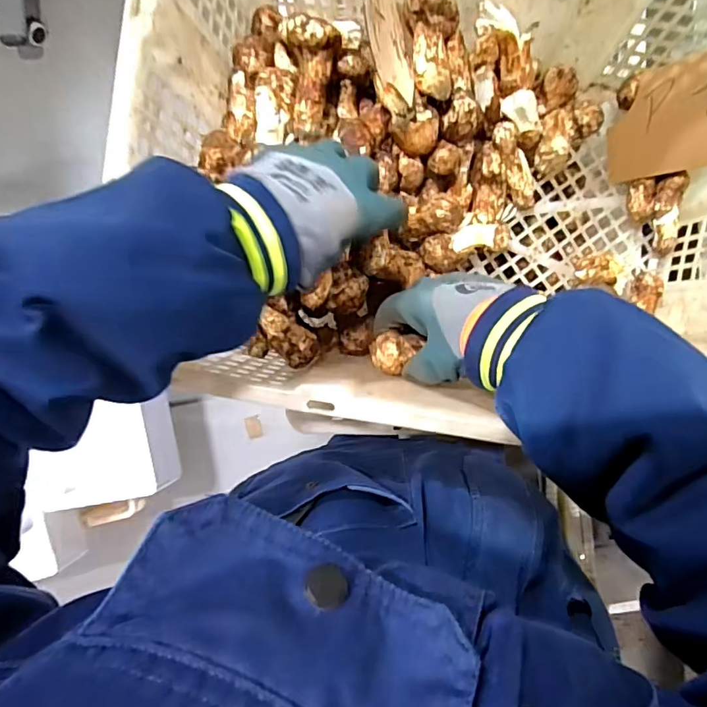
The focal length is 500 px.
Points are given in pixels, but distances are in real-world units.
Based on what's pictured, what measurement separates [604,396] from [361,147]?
0.906 feet

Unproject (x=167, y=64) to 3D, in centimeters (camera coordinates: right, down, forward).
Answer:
(-12.3, -19.6, 35.9)

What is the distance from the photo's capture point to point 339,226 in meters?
0.311

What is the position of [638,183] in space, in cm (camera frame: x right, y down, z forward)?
(26.8, -15.9, 44.4)

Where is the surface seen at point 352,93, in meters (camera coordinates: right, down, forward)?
(0.003, -0.220, 0.430)

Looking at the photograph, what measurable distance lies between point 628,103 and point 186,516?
494 mm

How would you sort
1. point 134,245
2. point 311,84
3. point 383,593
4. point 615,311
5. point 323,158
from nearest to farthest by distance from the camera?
point 383,593 → point 134,245 → point 615,311 → point 323,158 → point 311,84

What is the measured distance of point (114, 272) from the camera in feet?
0.753

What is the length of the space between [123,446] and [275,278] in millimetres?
794

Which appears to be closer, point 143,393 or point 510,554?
point 143,393

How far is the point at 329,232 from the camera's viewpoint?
30.7 centimetres

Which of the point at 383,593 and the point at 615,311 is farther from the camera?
the point at 615,311

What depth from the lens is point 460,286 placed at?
1.160 ft

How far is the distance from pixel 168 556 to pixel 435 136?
0.364 meters

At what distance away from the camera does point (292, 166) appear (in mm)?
314

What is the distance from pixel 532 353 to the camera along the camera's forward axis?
0.272m

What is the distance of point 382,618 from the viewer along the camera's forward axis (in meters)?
0.169

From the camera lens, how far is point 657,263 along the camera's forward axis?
0.466 metres

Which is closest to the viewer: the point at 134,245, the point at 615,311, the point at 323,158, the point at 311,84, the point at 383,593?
the point at 383,593

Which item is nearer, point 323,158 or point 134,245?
point 134,245

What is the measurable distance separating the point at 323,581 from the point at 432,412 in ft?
0.602

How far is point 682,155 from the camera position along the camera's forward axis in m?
0.408

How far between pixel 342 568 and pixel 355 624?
18mm
